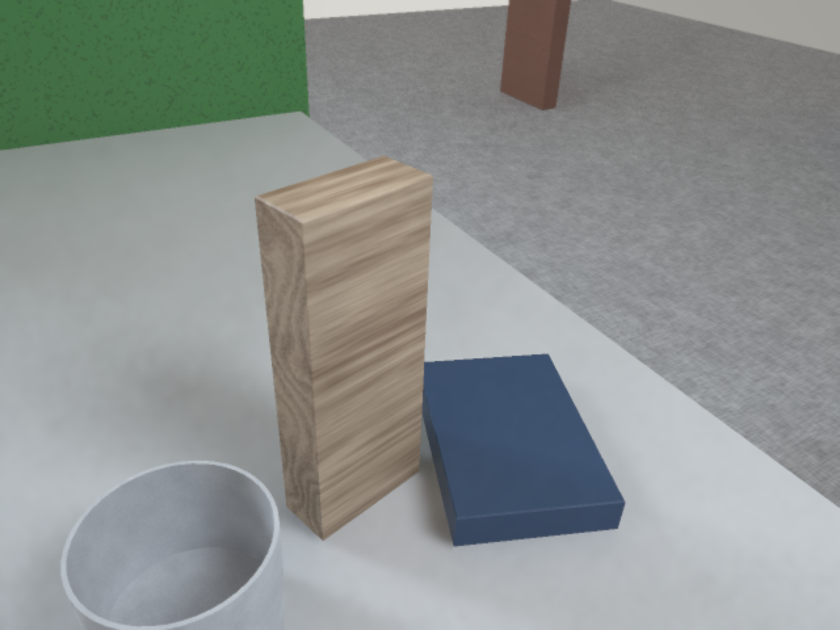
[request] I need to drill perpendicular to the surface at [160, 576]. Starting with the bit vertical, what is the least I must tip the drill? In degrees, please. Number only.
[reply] 0
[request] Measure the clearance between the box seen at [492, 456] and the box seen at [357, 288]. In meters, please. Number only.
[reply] 0.009
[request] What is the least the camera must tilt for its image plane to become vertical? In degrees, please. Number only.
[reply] 33
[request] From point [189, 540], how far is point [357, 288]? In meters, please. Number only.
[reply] 0.150
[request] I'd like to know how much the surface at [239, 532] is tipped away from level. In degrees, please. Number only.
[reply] 88
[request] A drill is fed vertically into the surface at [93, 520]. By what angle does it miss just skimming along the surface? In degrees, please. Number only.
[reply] 1
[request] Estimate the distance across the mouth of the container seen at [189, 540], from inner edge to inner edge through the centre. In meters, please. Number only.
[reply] 0.077
